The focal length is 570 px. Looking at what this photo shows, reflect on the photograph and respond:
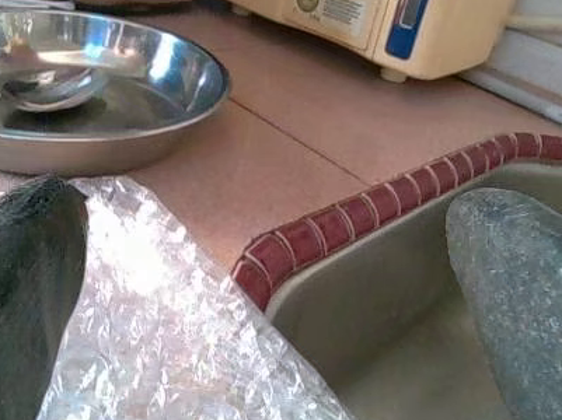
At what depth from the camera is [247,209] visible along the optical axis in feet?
0.782

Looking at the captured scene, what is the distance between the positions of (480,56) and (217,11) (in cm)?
21.1

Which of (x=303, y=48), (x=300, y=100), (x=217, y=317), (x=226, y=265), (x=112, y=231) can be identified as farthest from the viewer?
(x=303, y=48)

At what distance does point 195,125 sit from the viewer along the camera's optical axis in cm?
23.5

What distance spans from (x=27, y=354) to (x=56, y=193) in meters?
0.026

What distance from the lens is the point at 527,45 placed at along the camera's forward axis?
458mm

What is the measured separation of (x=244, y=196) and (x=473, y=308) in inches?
6.25

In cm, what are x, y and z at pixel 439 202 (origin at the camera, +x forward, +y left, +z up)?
(30.7, -8.3, 0.4)

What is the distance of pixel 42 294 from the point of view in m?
0.075

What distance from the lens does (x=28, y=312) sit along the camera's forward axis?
7.0 centimetres

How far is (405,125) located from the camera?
346 mm

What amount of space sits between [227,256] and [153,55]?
14.7 cm

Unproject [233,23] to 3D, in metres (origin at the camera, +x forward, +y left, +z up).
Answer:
(0.449, 0.039, 0.152)

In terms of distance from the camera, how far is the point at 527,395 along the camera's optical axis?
0.267 feet

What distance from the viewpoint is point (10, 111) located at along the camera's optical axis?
0.262 metres

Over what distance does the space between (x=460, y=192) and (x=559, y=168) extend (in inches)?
3.56

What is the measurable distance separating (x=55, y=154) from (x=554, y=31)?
39.5cm

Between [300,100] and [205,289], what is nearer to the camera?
[205,289]

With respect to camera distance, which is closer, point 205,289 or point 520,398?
point 520,398

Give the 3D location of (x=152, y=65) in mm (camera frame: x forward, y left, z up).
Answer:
(300, 71, 80)

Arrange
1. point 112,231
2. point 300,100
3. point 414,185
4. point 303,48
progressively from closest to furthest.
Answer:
point 112,231
point 414,185
point 300,100
point 303,48

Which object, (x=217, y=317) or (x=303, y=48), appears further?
(x=303, y=48)

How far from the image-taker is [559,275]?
7.6 cm
